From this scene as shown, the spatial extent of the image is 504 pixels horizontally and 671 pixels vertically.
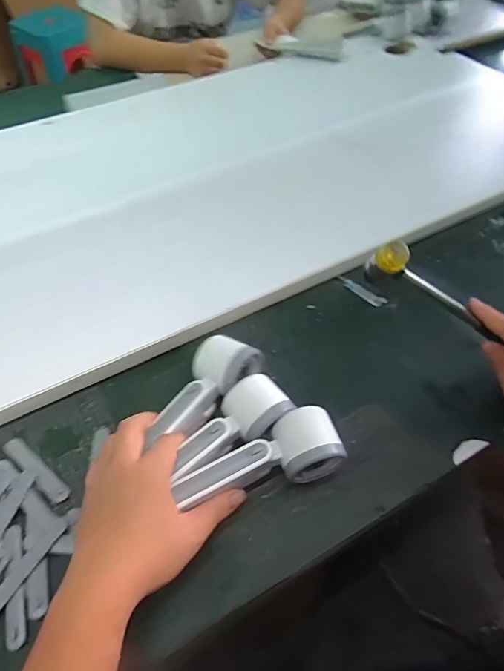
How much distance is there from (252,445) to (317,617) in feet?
0.807

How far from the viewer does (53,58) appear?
1.770 m

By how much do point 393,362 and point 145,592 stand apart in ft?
1.104

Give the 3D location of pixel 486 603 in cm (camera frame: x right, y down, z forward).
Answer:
(25.9, 29.7, 48.9)

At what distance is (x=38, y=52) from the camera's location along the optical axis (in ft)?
5.853

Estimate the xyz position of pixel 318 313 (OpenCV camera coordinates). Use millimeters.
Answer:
(83, -27, 557)

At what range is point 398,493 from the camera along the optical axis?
42.1 cm

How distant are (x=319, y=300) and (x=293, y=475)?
239 mm

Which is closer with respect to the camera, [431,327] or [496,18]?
[431,327]

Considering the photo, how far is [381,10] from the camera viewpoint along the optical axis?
1.033 meters

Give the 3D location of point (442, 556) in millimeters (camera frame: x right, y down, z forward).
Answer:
(223, 259, 518)

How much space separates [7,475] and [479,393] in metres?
0.482

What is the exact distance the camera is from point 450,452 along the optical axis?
0.431 meters

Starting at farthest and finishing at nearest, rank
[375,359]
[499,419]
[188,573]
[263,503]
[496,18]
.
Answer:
[496,18]
[375,359]
[499,419]
[263,503]
[188,573]

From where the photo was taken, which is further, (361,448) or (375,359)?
(375,359)

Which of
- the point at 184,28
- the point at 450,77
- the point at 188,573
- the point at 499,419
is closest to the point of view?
the point at 188,573

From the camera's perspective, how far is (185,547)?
352 mm

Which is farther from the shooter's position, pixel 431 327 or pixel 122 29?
pixel 122 29

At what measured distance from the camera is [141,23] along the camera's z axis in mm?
1047

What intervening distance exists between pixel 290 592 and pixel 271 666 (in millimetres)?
74

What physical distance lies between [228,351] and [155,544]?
0.195 m

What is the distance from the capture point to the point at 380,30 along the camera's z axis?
1.014 metres

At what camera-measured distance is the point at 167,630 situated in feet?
1.142
